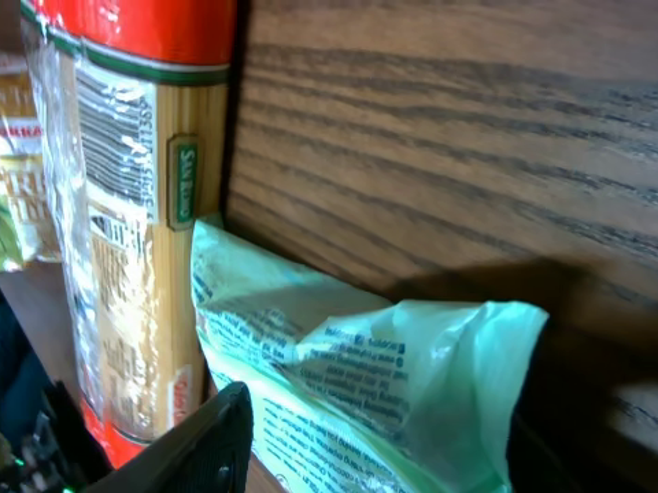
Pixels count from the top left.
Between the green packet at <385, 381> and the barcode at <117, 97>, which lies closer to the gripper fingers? the green packet
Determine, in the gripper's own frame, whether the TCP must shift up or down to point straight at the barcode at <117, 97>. up
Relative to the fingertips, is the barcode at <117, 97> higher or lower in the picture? higher
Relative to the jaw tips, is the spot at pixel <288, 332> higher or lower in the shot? higher
